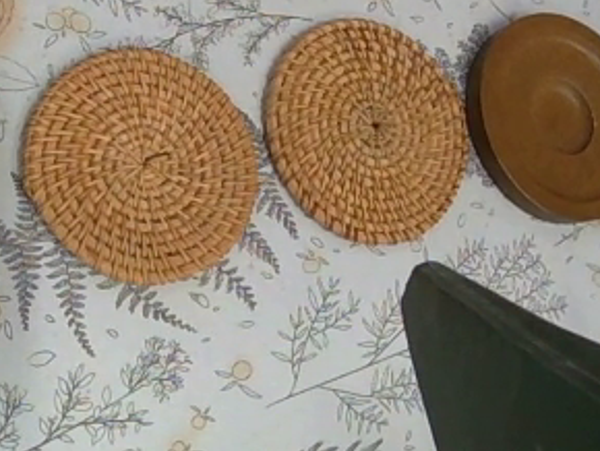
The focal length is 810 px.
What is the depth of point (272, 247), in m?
0.349
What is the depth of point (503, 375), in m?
0.107
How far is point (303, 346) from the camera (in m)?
0.344
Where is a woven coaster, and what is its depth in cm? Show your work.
Location: (141, 166)
Edge pixels: (56, 81), (226, 251)
Size in pixels = sqrt((226 - 56)^2 + (251 - 81)^2) = 240 px
Actual size: about 9.8 cm
Distance = focal length * actual size / size in pixels = 810 * 9.8 / 240 = 33.1 cm
